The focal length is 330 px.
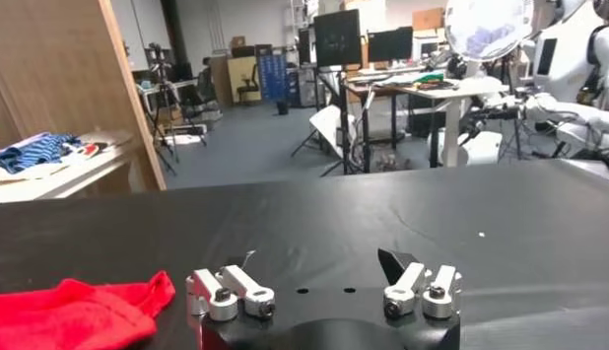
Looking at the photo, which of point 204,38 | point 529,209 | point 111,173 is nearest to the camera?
point 529,209

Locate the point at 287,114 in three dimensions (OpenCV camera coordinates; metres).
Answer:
(-0.300, -1.046, 5.690)

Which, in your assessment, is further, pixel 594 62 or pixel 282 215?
pixel 594 62

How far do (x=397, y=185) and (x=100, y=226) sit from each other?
513mm

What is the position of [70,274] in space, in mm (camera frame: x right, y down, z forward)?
(-308, 131, 420)

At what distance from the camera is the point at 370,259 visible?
1.256 feet

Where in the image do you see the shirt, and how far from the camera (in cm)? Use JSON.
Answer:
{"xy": [76, 315], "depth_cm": 31.1}

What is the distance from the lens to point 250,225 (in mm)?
494

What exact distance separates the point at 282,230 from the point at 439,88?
1353 mm

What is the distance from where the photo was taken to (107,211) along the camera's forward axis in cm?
59.6

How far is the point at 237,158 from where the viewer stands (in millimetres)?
3632

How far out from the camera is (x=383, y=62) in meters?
3.857

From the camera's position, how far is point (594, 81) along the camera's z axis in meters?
1.408

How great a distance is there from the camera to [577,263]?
33.8cm

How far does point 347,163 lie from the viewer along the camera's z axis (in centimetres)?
236.4

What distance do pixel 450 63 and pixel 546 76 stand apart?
112.4 cm

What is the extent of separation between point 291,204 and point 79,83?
51.84 inches

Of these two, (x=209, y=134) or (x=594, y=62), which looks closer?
(x=594, y=62)
